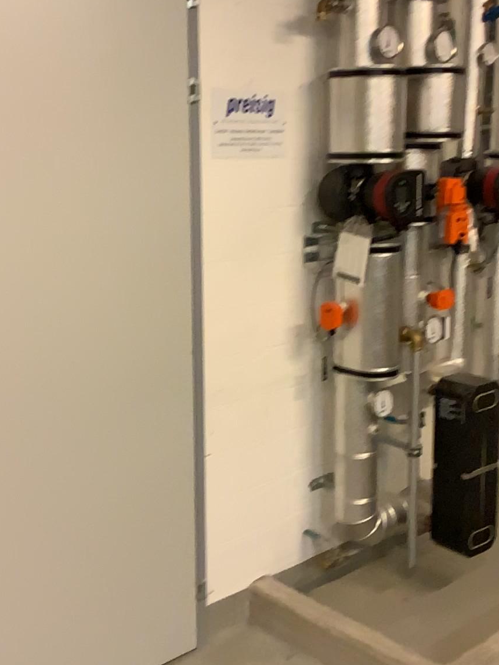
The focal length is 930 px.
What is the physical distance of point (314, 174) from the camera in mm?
2939

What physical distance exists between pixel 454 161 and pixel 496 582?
149cm

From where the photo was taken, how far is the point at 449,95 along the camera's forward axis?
114 inches

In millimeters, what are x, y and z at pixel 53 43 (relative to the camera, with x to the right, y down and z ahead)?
(-481, -709, 2257)

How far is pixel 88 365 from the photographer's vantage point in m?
2.48

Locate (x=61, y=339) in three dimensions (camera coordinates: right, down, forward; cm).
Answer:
(-49, 2, 242)

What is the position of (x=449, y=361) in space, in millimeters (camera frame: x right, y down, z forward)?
(707, 101, 3262)

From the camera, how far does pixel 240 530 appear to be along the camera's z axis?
3.02 meters

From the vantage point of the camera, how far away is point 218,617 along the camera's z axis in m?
3.01

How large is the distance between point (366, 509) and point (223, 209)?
1150 millimetres

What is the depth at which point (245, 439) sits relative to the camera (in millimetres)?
2953

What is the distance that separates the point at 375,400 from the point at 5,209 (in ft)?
4.38

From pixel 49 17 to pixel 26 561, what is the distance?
4.54ft

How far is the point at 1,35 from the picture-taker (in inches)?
85.0

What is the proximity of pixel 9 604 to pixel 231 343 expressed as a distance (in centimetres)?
97

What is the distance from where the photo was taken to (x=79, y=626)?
261cm

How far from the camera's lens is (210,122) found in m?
2.66
